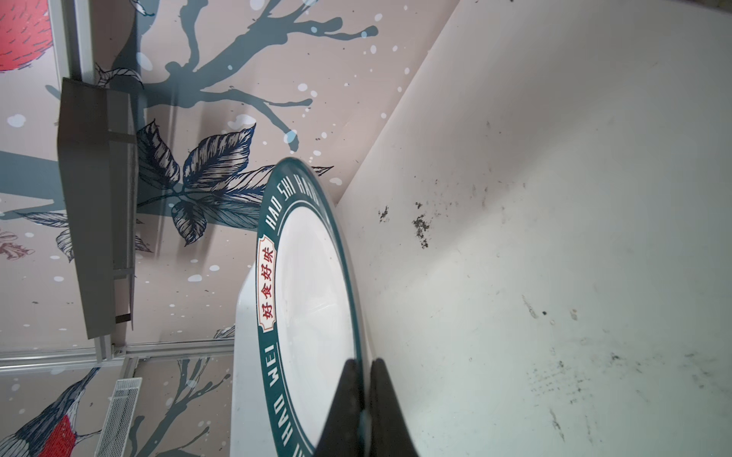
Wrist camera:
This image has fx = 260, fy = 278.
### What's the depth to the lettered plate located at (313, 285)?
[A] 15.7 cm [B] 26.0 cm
A

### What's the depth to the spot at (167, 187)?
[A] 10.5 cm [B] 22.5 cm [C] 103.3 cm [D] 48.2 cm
D

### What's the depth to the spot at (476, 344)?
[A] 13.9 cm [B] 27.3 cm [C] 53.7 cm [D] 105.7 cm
B

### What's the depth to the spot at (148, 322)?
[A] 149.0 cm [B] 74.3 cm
B

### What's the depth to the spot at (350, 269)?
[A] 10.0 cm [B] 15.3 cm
A

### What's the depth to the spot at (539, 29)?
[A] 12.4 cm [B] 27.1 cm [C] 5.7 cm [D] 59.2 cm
B

